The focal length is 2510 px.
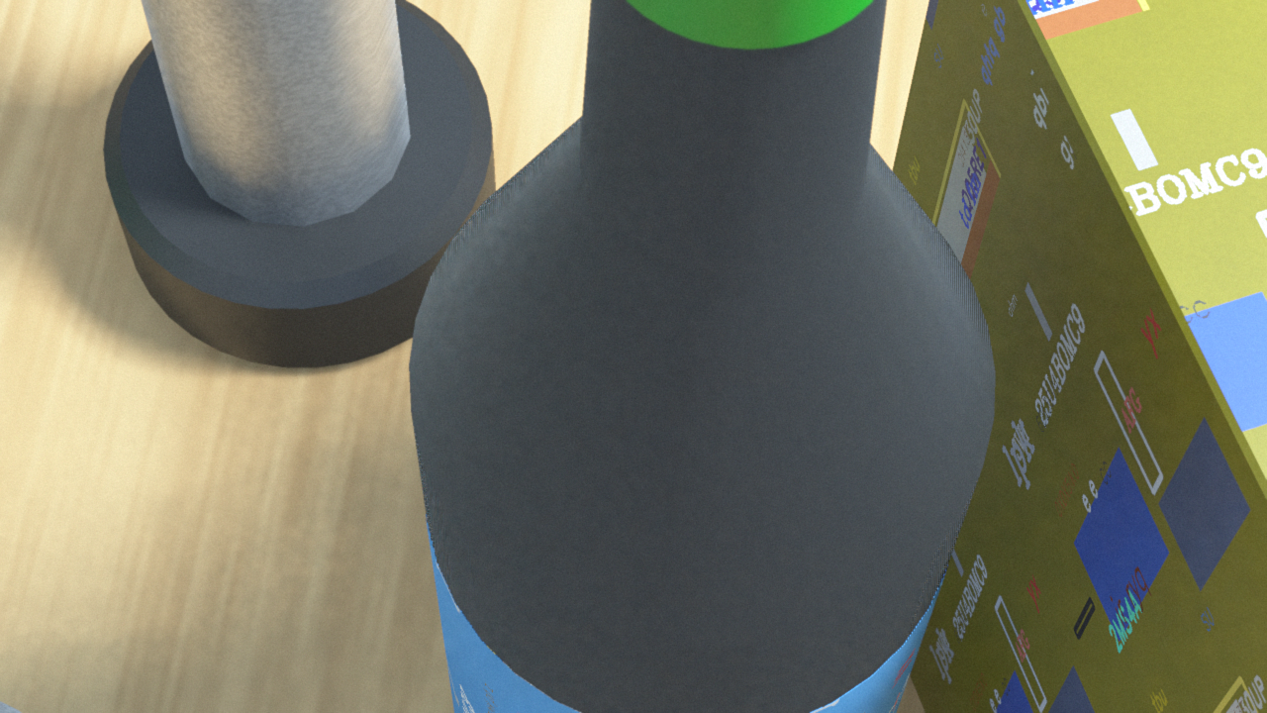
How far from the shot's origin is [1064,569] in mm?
384

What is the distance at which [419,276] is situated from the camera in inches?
20.08

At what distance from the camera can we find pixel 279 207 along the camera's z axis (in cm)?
50.0

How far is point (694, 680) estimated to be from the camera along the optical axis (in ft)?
1.049

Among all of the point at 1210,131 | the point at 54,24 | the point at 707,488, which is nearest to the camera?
the point at 707,488

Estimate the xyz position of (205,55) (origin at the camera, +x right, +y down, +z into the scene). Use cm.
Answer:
(-7.7, -5.4, 45.3)

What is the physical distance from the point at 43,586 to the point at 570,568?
23.3 centimetres

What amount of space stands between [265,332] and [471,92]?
65 millimetres

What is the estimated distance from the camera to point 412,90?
0.520 m

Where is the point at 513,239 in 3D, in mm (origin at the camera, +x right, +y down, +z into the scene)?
(-14, -14, 295)

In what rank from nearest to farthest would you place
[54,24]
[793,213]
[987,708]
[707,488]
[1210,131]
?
[793,213] → [707,488] → [1210,131] → [987,708] → [54,24]

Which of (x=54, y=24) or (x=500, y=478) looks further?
(x=54, y=24)

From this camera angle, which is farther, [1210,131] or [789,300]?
[1210,131]

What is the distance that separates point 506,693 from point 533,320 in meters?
0.085

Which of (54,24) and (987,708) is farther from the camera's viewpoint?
(54,24)

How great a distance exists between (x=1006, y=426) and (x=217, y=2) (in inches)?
6.13

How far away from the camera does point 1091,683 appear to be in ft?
1.272

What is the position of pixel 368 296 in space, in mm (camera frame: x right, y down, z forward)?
(-53, -12, 504)

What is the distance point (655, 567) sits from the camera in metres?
0.300

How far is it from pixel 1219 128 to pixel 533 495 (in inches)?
3.95

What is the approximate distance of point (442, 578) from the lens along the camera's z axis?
1.152ft

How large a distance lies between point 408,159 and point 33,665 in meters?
0.126

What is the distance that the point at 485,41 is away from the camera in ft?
1.862
